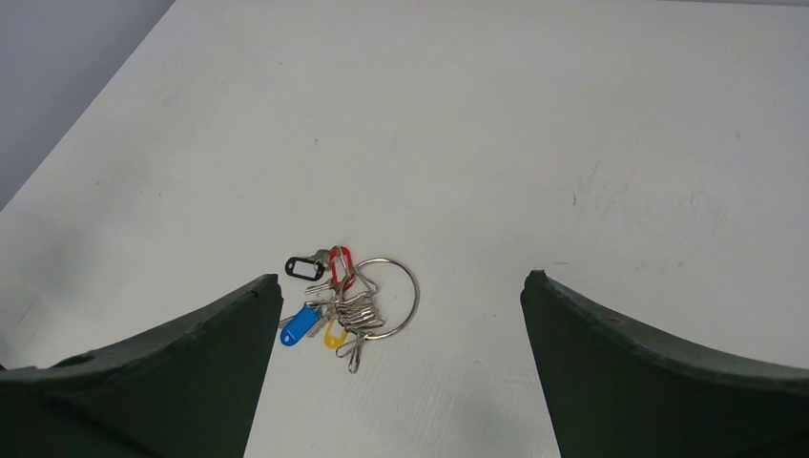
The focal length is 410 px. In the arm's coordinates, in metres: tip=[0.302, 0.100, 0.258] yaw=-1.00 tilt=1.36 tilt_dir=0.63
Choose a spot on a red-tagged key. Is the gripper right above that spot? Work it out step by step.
Red-tagged key: at (335, 260)
Going straight down, the gripper lands at: (480, 375)
Error right in the image: about -0.143 m
Error up in the image: about 0.124 m
Image right, in the arm's axes = (cos(yaw), sin(yaw)) = (cos(-1.00), sin(-1.00)) = (0.540, -0.841)
Image up, in the arm's axes = (-sin(yaw), cos(yaw)) = (0.841, 0.540)
Move = error right * image right + error up * image up = -0.143 * (0.540, -0.841) + 0.124 * (0.841, 0.540) = (0.027, 0.187) m
Goal = tip + move = (0.302, 0.100) + (0.027, 0.187) = (0.329, 0.287) m
Length of the move = sqrt(0.027^2 + 0.187^2) = 0.189 m
Lined up (within 0.02 m)? 0.189 >= 0.02, so no
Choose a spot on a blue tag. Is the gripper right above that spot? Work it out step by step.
Blue tag: at (293, 333)
Going straight down, the gripper lands at: (480, 375)
Error right in the image: about -0.184 m
Error up in the image: about 0.048 m
Image right, in the arm's axes = (cos(yaw), sin(yaw)) = (cos(-1.00), sin(-1.00)) = (0.540, -0.841)
Image up, in the arm's axes = (-sin(yaw), cos(yaw)) = (0.841, 0.540)
Move = error right * image right + error up * image up = -0.184 * (0.540, -0.841) + 0.048 * (0.841, 0.540) = (-0.059, 0.181) m
Goal = tip + move = (0.302, 0.100) + (-0.059, 0.181) = (0.243, 0.281) m
Length of the move = sqrt((-0.059)^2 + 0.181^2) = 0.190 m
Lined up (within 0.02 m)? 0.190 >= 0.02, so no
